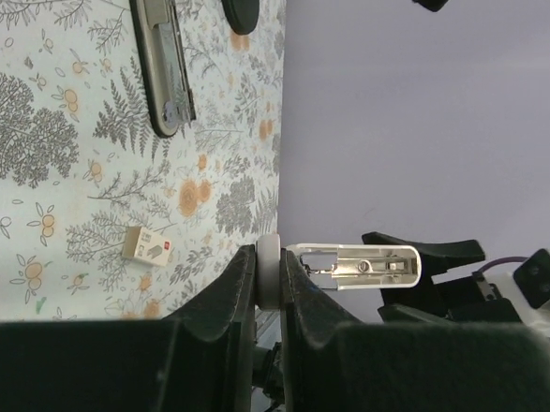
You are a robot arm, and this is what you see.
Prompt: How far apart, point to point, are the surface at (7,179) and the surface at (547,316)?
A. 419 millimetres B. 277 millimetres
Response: A

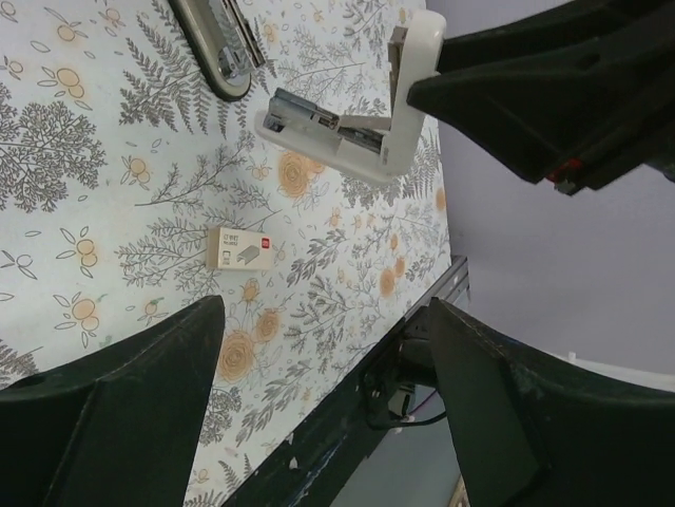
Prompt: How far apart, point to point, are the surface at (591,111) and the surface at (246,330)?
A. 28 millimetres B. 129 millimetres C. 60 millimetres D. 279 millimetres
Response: D

